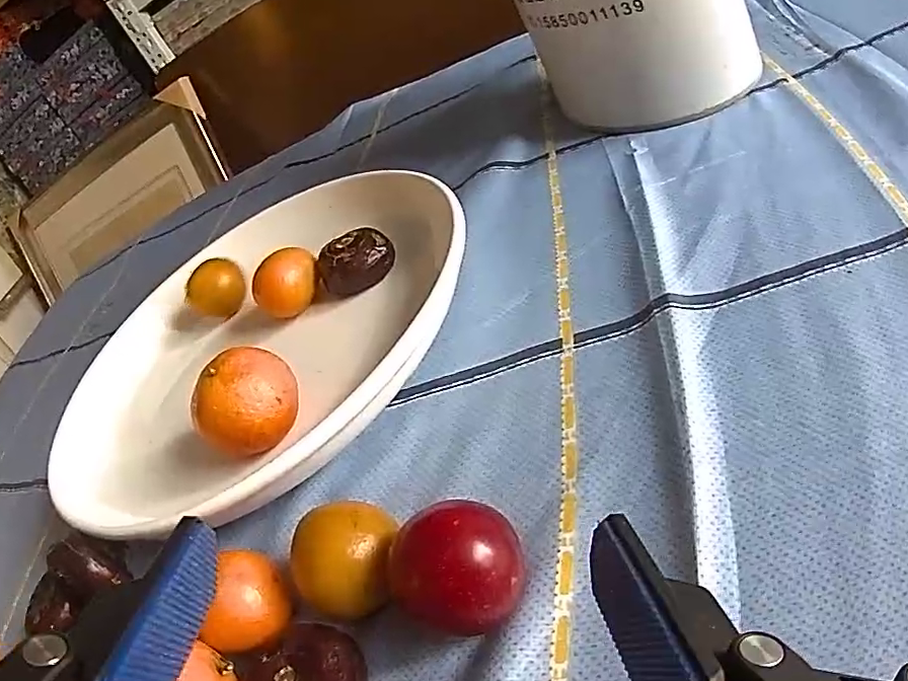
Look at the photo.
How far off is the white plate seen at 129,466 from whoever took this picture in centimetres? Roughly is fine. 31 centimetres
depth of the red fruit seen at 455,571
I need it in centimetres. Roughly is fine. 15 centimetres
How wide is the red fruit seen at 455,571, so I know how far to open the claw in centimetres? Roughly is fine. 4 centimetres
